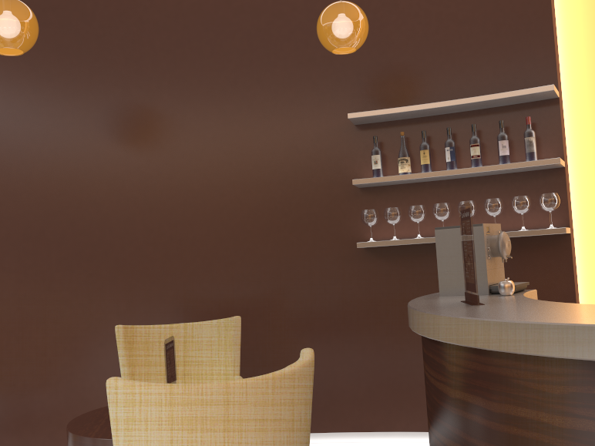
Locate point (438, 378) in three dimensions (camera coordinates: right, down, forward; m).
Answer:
(0.55, 0.60, 2.63)

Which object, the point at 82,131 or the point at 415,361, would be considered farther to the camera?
the point at 82,131

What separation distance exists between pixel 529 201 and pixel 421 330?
1.96 meters

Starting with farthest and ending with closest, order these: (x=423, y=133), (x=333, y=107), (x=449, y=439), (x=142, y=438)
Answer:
(x=333, y=107) > (x=423, y=133) > (x=449, y=439) > (x=142, y=438)

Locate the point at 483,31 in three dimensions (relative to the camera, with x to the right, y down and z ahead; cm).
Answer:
(124, -127, 454)

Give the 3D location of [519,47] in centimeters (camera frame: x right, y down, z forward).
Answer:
(145, -114, 444)

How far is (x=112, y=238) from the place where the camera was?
16.2 ft

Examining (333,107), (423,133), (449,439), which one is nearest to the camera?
(449,439)

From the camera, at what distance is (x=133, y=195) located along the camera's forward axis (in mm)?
4959

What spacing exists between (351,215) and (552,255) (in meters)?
1.35

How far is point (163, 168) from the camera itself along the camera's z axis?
497 centimetres

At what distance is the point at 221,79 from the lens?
16.3 feet

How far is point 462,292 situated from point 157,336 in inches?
73.5

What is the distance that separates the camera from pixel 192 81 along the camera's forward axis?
16.4 ft

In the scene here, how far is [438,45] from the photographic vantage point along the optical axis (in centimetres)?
466

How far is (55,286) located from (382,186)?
7.98ft

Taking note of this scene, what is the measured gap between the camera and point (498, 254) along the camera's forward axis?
10.8 feet

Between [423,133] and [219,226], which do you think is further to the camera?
[219,226]

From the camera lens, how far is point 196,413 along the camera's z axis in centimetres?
198

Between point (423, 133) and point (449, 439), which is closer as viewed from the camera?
point (449, 439)

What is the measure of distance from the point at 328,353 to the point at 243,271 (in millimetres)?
834

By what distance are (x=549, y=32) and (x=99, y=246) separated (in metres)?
3.39

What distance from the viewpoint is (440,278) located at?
3.36 meters
